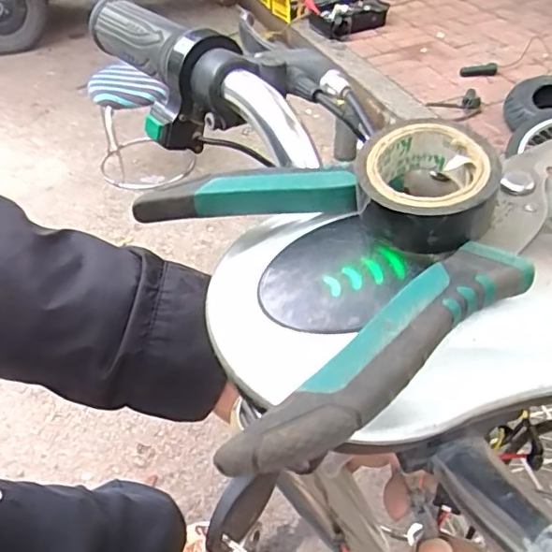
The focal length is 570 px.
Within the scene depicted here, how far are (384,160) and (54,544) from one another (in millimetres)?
457

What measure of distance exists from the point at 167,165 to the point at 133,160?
13.1 centimetres

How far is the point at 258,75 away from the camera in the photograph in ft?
0.98

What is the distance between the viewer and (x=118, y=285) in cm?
29.0

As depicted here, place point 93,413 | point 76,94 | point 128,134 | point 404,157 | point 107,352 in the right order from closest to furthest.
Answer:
point 404,157 → point 107,352 → point 93,413 → point 128,134 → point 76,94

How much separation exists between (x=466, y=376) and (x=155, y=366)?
0.17 m

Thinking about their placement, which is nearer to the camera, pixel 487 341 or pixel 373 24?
pixel 487 341

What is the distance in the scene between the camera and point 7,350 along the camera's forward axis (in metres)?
0.28

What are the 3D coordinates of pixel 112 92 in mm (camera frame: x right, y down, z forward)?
(-512, -577, 1779)

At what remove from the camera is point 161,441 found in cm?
126.1

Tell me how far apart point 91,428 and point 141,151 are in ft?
3.80

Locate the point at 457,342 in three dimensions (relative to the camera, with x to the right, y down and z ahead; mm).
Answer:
(54, 20, 171)

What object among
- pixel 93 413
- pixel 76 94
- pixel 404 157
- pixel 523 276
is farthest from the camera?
pixel 76 94

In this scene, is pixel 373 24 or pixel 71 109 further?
pixel 373 24

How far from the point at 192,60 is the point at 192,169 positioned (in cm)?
177.7

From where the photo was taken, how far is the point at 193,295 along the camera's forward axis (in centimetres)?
29.3

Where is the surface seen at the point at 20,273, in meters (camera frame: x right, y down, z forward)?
(-0.127, -0.001, 0.281)

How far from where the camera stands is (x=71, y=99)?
8.023ft

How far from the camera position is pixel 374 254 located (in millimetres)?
193

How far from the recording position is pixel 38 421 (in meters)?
1.31

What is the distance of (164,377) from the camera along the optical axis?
0.954 ft

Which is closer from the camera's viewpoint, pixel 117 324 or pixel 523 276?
pixel 523 276

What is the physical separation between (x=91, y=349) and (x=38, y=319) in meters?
0.03
